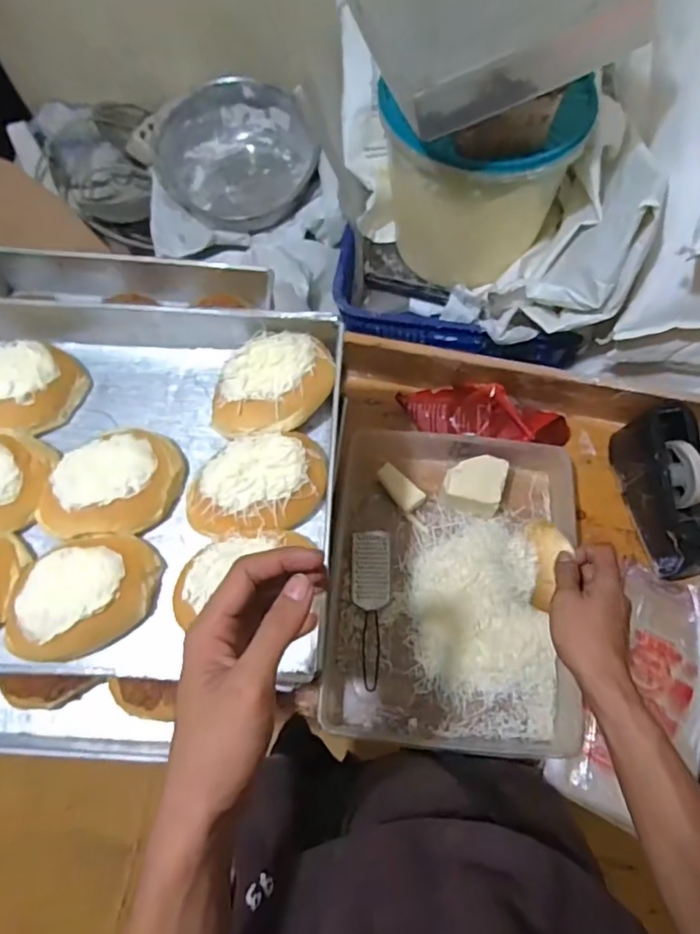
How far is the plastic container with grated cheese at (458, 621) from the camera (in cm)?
70.2
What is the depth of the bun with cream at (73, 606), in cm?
48.8
